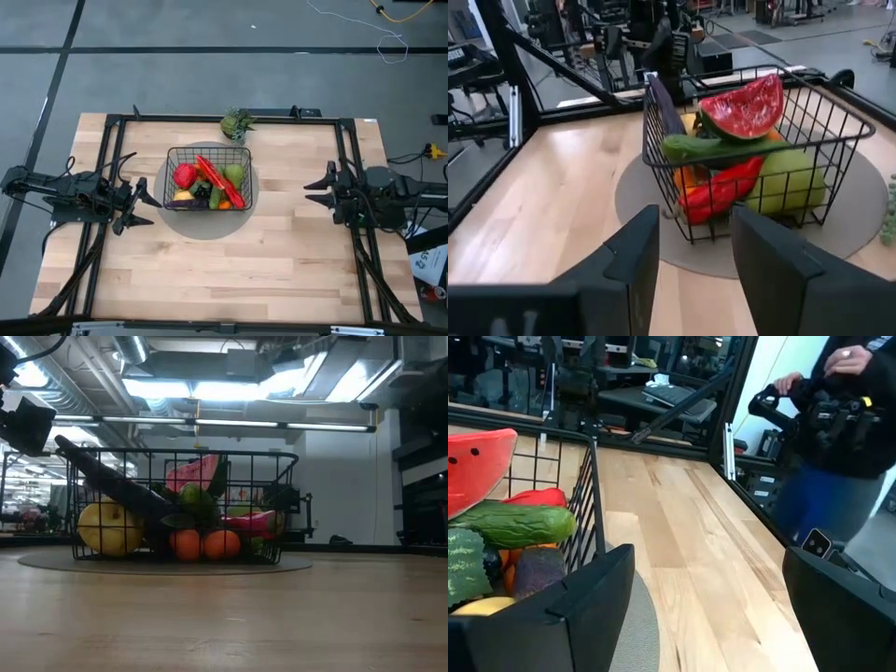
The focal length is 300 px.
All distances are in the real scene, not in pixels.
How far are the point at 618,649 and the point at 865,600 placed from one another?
0.721 feet

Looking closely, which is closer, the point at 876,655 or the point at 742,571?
the point at 876,655

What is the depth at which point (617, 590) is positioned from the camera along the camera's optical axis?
0.09m

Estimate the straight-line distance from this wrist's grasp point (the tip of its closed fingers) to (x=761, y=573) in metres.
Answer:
0.33

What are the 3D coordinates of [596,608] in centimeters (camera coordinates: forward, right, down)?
(7.3, -1.8, 2.5)

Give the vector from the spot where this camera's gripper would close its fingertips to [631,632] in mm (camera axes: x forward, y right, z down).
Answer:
(153, -49, 92)

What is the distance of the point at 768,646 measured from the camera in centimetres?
28.9

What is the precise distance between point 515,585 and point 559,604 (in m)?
0.21

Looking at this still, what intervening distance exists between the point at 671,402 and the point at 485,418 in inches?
24.04

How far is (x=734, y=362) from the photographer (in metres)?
0.73

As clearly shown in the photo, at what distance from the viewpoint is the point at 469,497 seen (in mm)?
242

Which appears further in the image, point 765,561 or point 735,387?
point 735,387

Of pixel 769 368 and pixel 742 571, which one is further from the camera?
pixel 769 368

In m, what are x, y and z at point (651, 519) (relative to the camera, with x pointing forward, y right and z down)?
(0.478, -0.033, 0.024)

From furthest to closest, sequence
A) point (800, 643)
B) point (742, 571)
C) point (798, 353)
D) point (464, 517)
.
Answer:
point (798, 353) → point (742, 571) → point (800, 643) → point (464, 517)

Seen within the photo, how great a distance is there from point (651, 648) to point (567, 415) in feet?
1.96

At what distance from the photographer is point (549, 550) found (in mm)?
269

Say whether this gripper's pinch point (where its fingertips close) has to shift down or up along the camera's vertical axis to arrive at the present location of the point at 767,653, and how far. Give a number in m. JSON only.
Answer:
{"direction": "down", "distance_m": 0.122}

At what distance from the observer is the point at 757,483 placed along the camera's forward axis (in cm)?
88.5

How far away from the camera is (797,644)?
0.30 m

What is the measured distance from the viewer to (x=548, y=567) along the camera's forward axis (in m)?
0.25

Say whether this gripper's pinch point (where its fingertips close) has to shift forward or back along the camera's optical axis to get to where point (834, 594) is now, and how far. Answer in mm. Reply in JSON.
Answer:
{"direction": "back", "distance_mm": 33}

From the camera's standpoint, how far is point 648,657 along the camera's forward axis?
24.3 cm

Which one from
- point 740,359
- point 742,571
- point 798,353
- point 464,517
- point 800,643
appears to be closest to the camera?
point 464,517

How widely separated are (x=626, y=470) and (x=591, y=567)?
1.922ft

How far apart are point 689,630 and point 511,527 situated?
0.18m

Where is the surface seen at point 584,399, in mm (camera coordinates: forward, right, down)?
(677, -193, -233)
